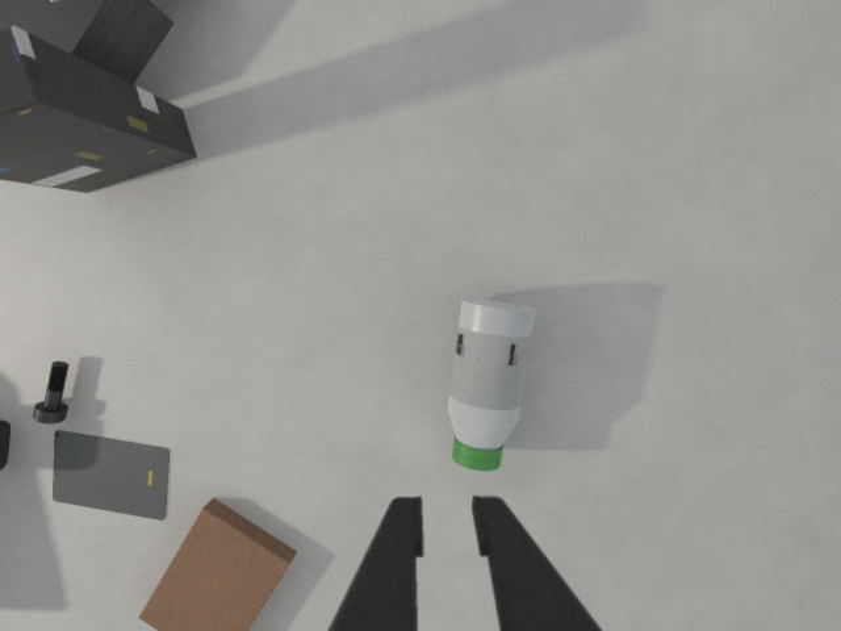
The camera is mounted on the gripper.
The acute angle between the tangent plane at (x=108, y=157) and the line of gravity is 0°.
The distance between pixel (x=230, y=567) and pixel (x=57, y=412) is 16 centimeters.
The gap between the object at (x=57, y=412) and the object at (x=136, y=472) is 1 centimeter.
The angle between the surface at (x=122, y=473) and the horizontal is 0°.
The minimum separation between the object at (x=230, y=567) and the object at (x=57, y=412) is 11 centimeters.
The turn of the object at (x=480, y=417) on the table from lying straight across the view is 83°.
